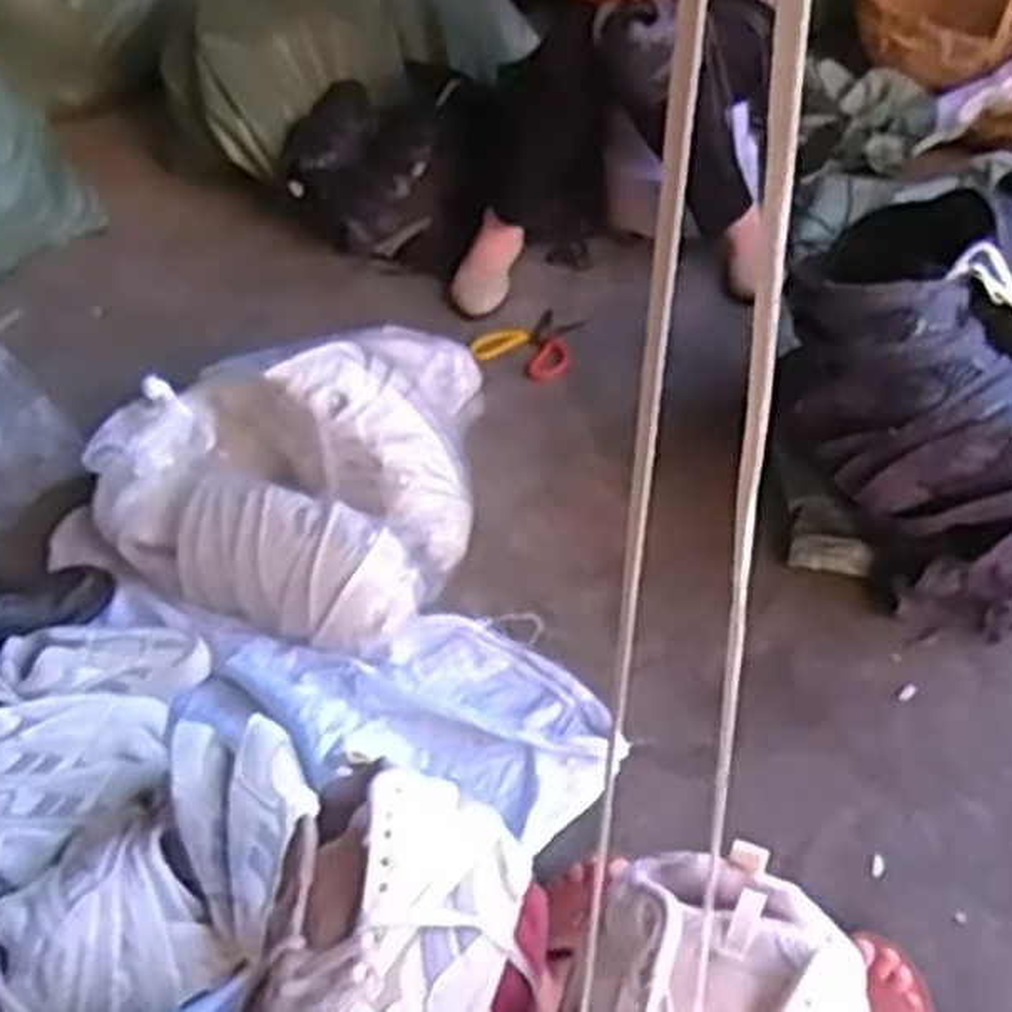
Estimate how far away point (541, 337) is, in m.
1.730
